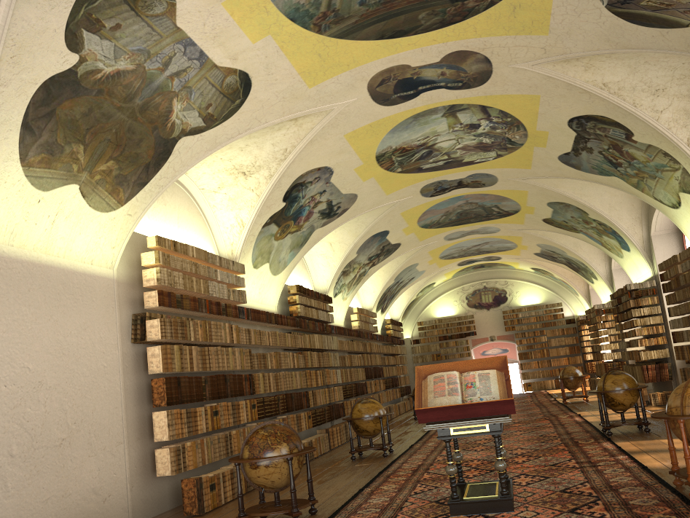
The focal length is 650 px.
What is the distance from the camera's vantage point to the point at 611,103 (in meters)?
12.8

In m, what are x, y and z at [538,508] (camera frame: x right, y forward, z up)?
(2.44, 8.00, -3.14)

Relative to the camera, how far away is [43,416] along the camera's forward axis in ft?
28.5

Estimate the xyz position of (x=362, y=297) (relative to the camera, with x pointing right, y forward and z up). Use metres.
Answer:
(0.82, 30.34, -1.82)

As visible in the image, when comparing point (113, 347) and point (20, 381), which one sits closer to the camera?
point (20, 381)

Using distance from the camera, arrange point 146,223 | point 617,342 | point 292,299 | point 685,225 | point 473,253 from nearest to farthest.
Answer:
point 146,223 < point 685,225 < point 292,299 < point 617,342 < point 473,253

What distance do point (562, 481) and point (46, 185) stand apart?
8.58 metres

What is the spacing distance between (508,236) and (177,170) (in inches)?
794

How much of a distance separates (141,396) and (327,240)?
11.4 m

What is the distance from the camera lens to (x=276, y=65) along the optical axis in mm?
10772

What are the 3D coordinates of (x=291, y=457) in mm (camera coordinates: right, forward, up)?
(-742, 8824, -2728)

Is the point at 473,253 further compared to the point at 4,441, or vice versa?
the point at 473,253

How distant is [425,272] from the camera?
3373 cm

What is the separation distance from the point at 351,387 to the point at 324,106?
42.8ft

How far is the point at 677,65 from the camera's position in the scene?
1172 cm

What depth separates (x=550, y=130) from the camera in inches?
600

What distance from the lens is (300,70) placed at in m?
11.2

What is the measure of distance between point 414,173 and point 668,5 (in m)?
9.62

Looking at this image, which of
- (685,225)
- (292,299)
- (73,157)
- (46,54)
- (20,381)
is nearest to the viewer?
(46,54)

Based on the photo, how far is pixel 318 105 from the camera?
12.6m

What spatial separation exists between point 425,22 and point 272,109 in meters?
3.13

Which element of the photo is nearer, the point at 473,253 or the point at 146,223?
the point at 146,223

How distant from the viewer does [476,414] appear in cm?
815
